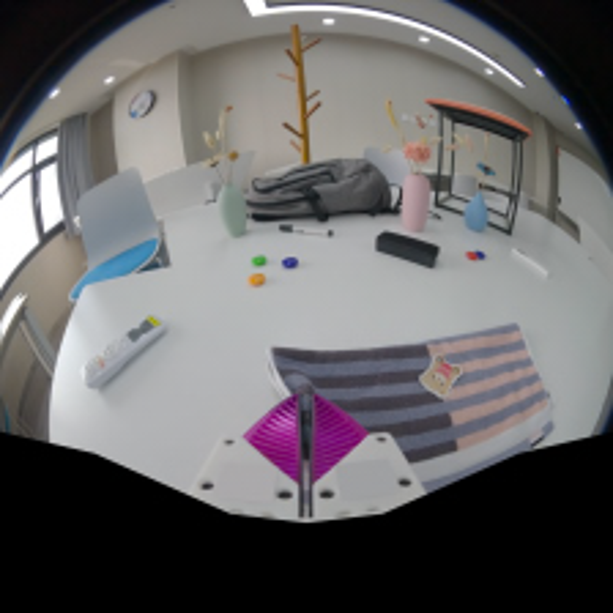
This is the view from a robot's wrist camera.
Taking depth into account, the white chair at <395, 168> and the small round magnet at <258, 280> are 59.2in apart.
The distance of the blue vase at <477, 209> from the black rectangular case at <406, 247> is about 15.9in.
